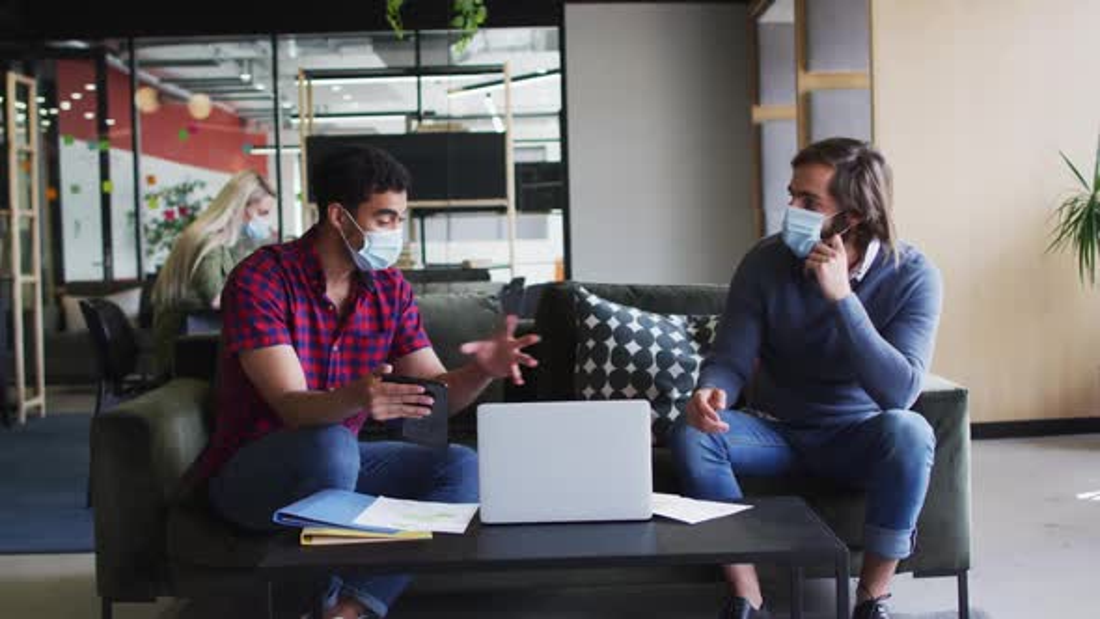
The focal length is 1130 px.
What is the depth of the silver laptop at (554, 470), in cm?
182.9
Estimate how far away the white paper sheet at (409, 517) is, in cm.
190.0
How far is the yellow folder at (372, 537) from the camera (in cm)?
178.0
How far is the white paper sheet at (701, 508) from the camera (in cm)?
194.7
